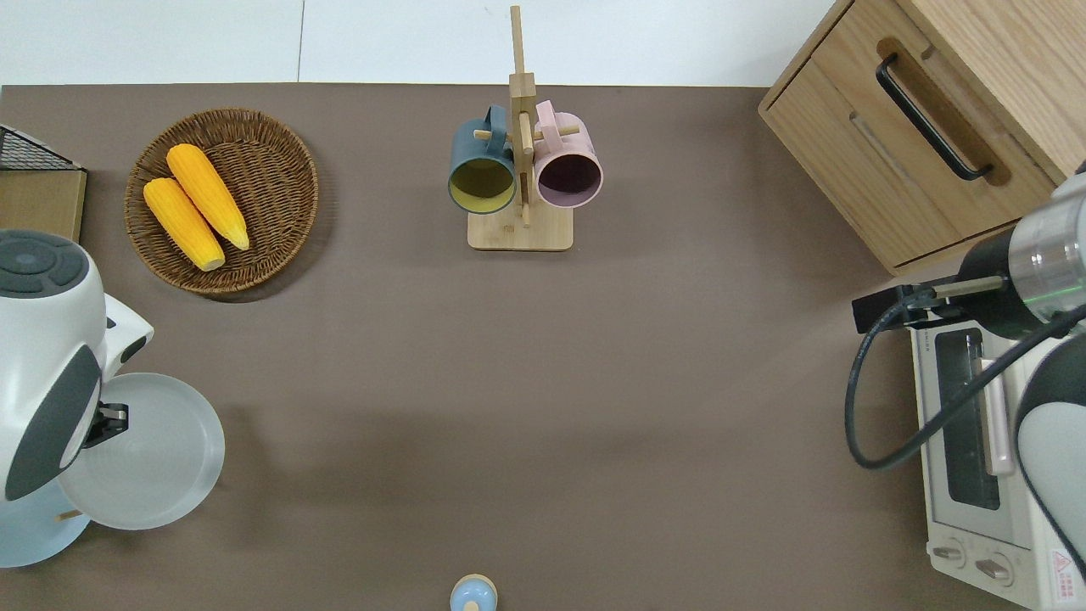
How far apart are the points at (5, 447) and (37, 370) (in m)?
0.050
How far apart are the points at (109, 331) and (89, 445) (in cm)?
16.9
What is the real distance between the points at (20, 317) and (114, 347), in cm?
15.4
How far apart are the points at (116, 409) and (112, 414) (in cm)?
1.1
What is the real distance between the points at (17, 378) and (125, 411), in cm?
26.6
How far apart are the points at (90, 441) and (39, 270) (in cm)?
30.1
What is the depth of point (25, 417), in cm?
37.2
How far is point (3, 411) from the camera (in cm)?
36.6
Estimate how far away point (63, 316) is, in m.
0.397
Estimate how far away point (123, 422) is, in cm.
60.4
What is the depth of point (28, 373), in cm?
37.9
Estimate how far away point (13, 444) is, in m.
0.366
